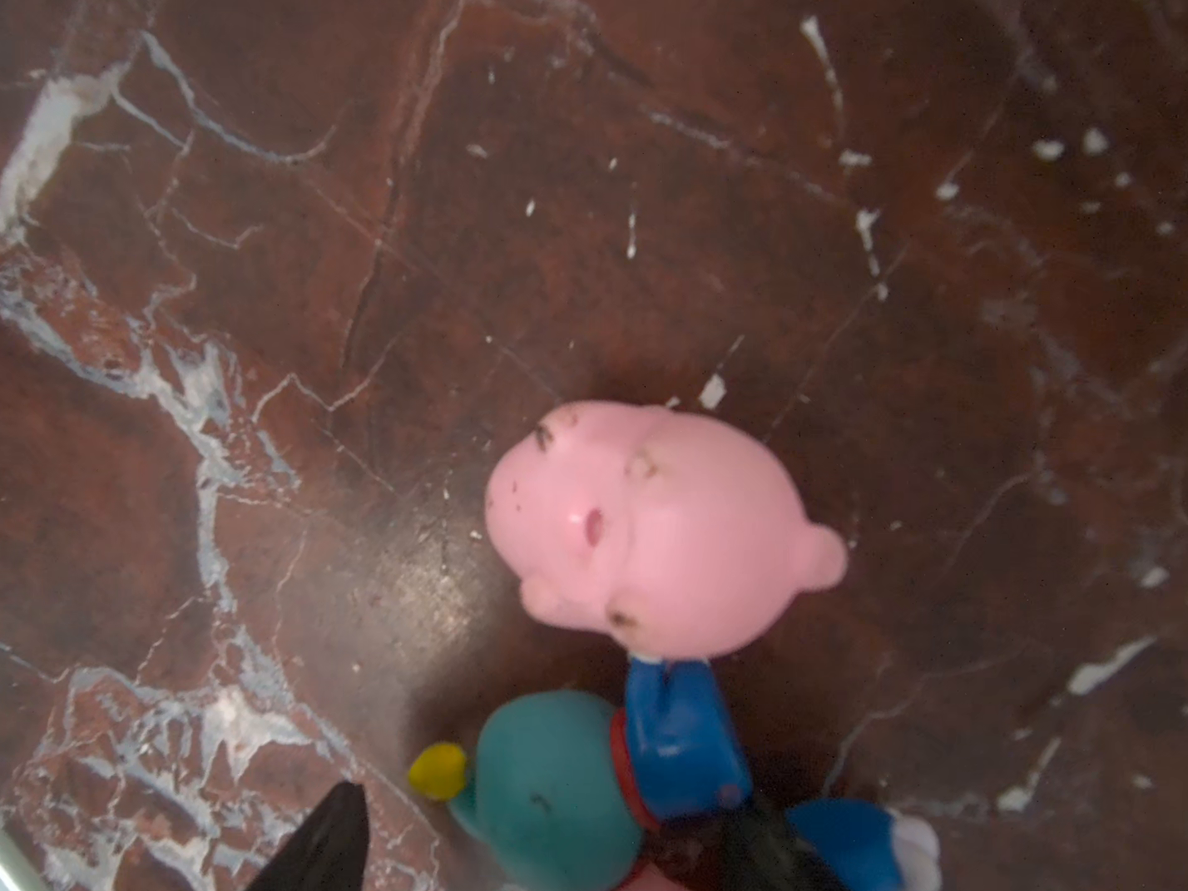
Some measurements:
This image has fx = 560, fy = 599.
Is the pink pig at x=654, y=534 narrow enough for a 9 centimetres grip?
Yes.
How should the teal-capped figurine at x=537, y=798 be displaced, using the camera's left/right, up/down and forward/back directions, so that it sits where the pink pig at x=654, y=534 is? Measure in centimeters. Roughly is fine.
1 right; 4 up; 2 back
